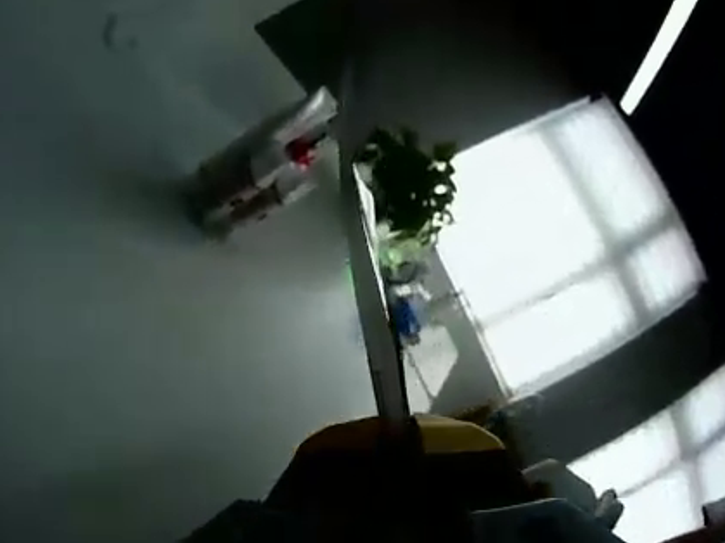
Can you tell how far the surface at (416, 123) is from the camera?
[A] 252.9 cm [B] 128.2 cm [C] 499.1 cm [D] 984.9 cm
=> [A]
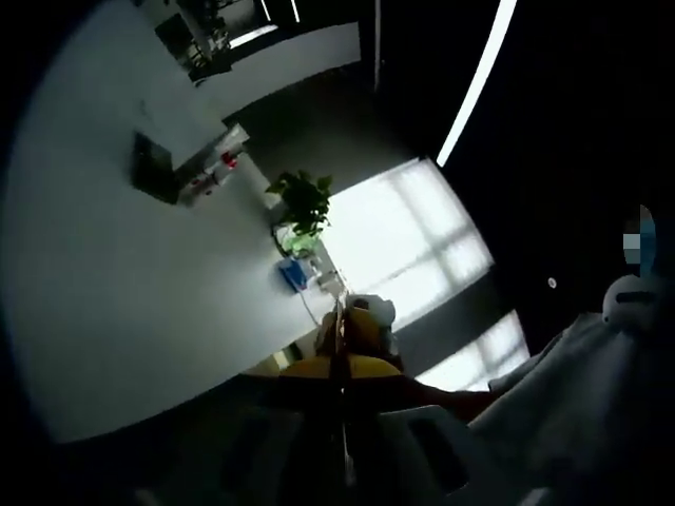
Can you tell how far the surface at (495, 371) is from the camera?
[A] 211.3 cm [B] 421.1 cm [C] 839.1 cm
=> [A]
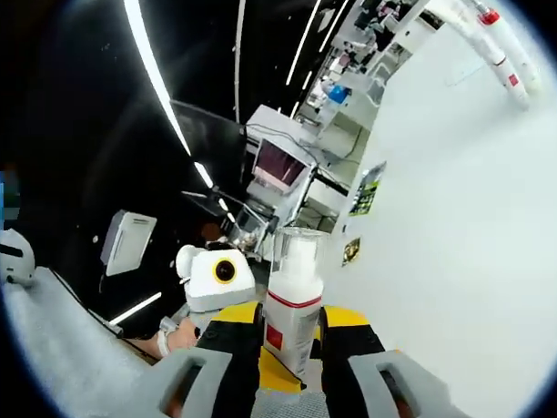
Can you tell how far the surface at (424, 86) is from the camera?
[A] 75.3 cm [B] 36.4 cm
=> [B]
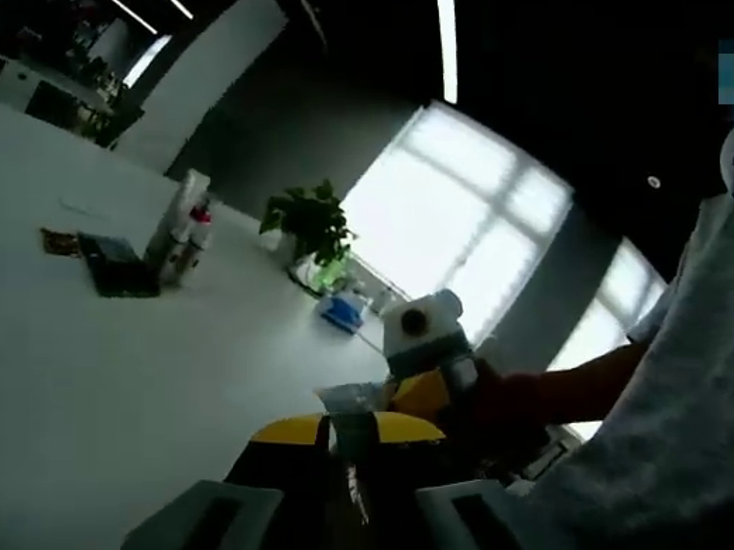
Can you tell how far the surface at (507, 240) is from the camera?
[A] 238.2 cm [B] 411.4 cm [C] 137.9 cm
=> [A]
